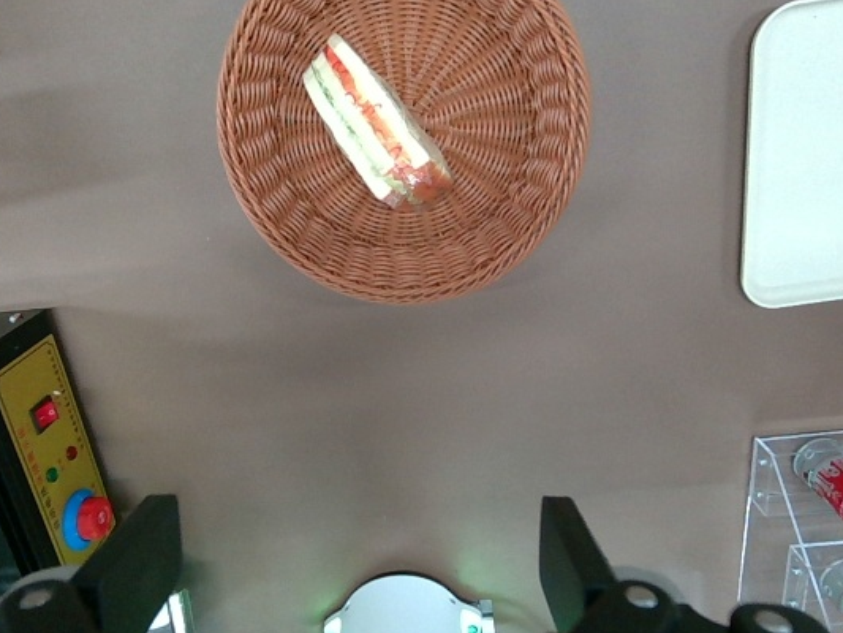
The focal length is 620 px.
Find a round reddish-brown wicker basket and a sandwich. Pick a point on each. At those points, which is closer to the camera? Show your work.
Round reddish-brown wicker basket: pixel (502, 190), depth: about 53.7 cm
Sandwich: pixel (377, 128), depth: about 43.3 cm
Comparison: 43.3 < 53.7
Closer: sandwich
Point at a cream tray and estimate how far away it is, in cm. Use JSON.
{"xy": [834, 143], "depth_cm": 53.2}
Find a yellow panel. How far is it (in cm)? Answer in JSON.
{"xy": [51, 428], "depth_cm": 57.8}
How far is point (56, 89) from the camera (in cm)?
52.6
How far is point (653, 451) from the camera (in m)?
0.649
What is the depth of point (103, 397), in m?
0.634
